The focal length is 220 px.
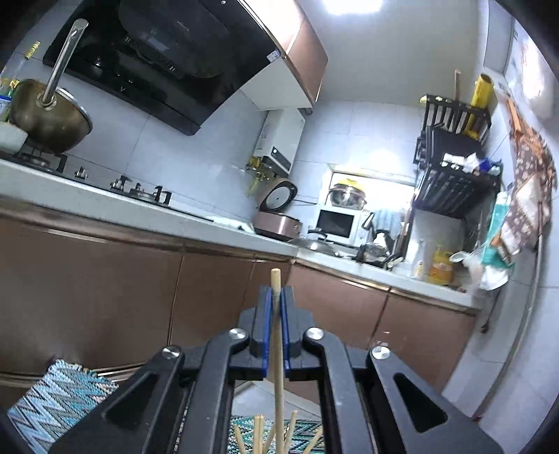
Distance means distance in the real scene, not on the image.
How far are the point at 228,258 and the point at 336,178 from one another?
1.290 meters

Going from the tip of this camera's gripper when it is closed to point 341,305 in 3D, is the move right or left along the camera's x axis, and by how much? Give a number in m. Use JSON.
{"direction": "right", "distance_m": 0.274}

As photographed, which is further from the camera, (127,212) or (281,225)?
(281,225)

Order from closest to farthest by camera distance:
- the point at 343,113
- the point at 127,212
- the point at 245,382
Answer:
the point at 127,212, the point at 245,382, the point at 343,113

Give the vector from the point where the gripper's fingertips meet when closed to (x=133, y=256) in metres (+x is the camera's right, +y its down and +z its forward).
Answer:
(-0.272, 0.006, 0.213)

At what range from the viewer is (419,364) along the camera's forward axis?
627 millimetres

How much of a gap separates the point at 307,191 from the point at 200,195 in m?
0.829

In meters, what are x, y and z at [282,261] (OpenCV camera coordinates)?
(0.023, 0.106, 0.885)

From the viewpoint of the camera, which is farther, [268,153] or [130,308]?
[268,153]

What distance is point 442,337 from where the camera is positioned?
23.87 inches

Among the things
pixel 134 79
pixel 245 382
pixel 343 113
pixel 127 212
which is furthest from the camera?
pixel 343 113

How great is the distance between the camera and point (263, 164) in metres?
1.380

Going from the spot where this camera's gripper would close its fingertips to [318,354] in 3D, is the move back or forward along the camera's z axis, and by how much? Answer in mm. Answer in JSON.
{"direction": "back", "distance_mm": 57}

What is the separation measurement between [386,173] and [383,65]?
0.837 metres

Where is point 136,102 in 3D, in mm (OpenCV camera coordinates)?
(-573, -544, 613)

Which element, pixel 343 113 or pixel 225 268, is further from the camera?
pixel 343 113

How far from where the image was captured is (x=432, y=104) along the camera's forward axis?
2.424 ft

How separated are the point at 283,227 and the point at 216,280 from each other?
0.832 metres

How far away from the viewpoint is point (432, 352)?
61.2cm

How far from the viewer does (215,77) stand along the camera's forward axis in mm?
700

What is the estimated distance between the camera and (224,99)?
830 mm

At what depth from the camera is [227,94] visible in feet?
2.664

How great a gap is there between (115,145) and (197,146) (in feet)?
1.502

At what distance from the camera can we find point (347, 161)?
1514 mm

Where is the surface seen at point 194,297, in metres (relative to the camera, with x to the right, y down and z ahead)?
(-0.211, 0.160, 0.506)

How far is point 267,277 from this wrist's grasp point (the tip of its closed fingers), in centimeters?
68.9

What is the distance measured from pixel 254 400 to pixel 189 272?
2.742 ft
